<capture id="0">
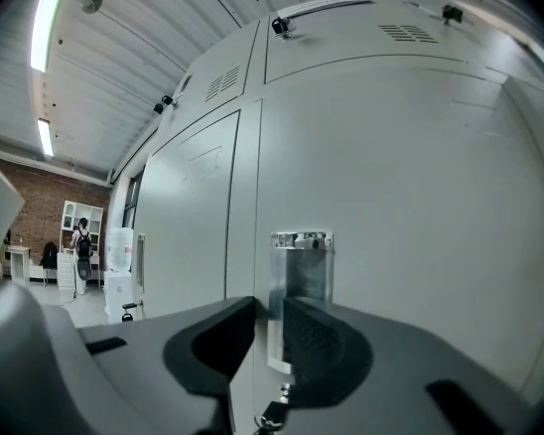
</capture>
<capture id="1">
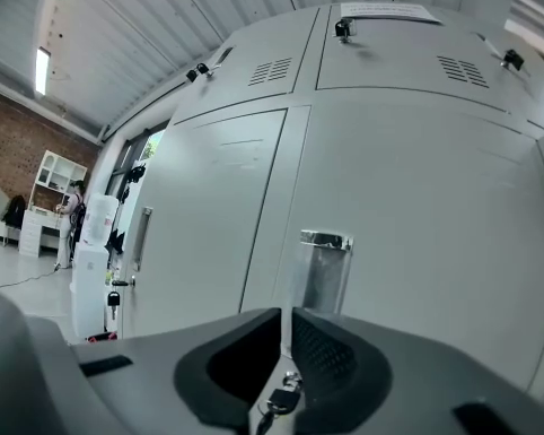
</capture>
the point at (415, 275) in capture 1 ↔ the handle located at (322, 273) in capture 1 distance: 7 cm
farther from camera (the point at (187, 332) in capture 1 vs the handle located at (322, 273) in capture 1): the handle located at (322, 273) in capture 1
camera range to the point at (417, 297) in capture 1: 9 cm
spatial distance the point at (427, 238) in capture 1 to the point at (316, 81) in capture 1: 22 cm
